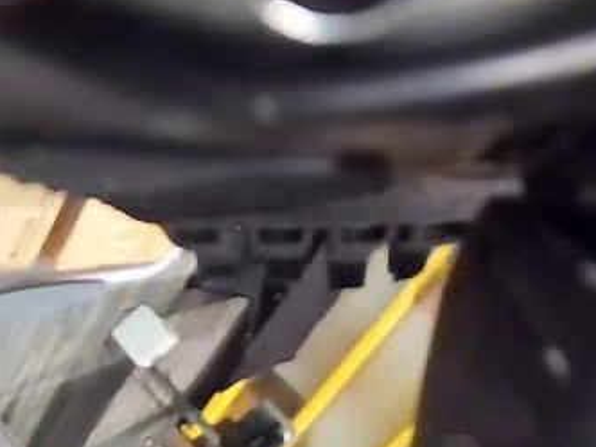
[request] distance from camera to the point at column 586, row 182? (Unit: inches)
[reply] around 1.9in
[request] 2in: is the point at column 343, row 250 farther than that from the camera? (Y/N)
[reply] Y
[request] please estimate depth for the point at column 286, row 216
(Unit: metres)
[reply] around 0.072m
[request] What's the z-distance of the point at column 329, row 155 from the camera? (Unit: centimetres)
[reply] around 5.2cm
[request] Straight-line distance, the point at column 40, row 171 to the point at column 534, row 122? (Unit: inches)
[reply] around 1.9in
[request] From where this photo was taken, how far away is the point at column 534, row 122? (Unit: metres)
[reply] around 0.049m
